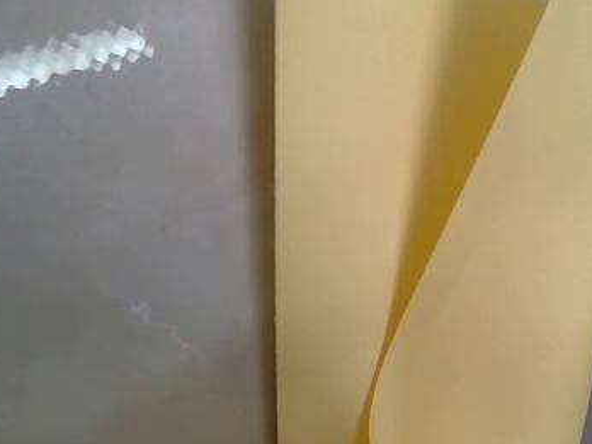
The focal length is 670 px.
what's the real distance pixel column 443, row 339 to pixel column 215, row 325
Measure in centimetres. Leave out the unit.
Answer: 3.7
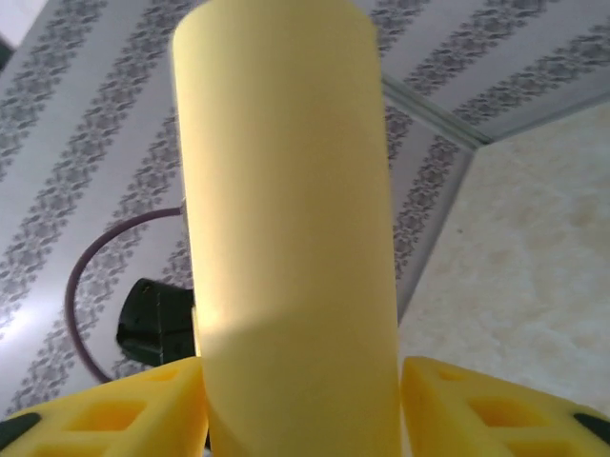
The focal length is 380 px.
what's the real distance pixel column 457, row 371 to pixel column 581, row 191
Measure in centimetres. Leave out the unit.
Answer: 58.8
